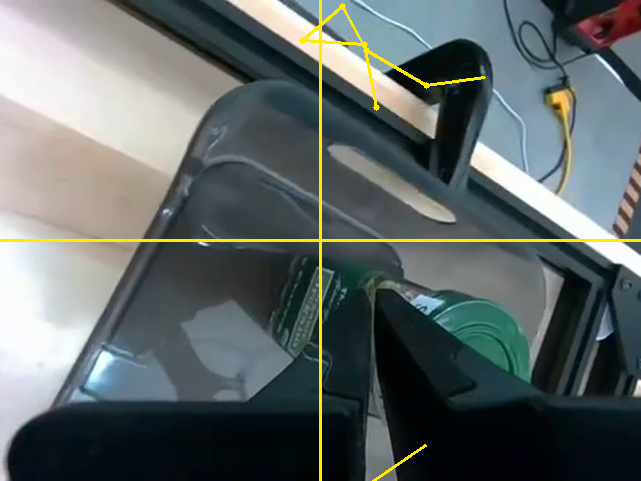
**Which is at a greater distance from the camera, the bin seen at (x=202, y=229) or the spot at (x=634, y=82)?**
The spot at (x=634, y=82)

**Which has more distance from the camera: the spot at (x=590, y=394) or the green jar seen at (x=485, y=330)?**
The spot at (x=590, y=394)

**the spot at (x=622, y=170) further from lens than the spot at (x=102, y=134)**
Yes

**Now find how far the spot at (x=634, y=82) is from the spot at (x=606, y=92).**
170 mm

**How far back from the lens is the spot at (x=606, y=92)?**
1497 mm

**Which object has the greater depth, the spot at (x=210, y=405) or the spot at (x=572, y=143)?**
The spot at (x=572, y=143)

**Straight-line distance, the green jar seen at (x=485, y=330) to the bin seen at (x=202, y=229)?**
126 mm

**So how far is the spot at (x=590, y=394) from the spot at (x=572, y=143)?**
1416 mm

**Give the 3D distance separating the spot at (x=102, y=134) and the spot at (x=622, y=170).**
1838 mm

